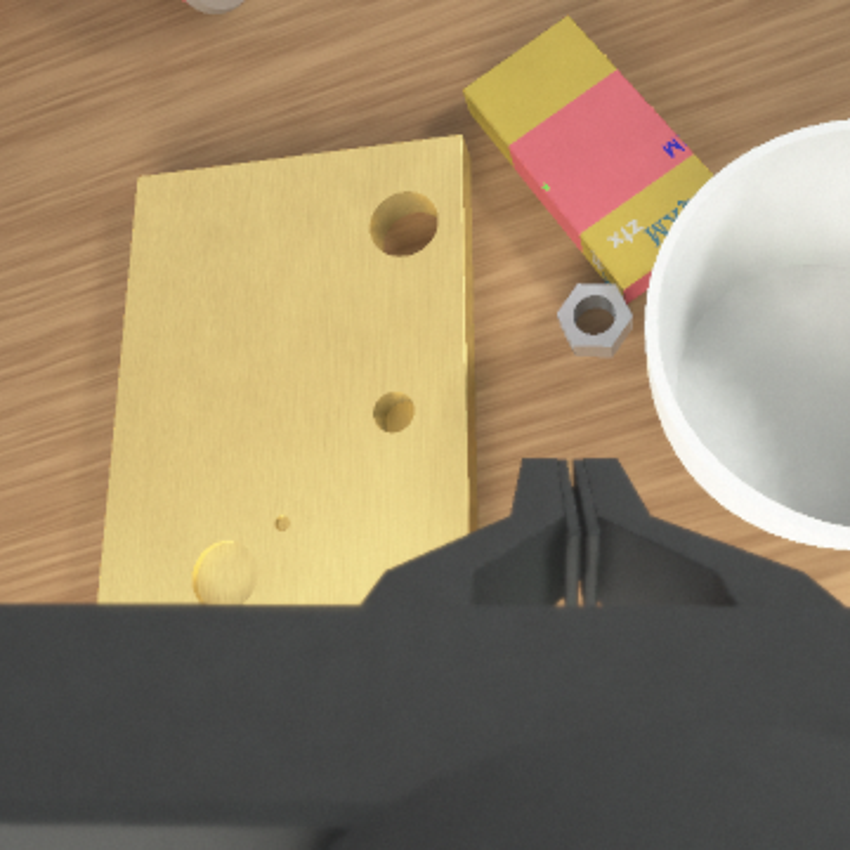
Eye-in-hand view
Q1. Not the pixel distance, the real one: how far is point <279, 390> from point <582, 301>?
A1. 5.0 in

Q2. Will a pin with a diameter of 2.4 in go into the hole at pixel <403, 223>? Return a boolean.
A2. false

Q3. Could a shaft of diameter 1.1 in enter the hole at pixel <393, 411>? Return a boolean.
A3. false

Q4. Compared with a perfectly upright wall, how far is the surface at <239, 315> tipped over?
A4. 90 degrees

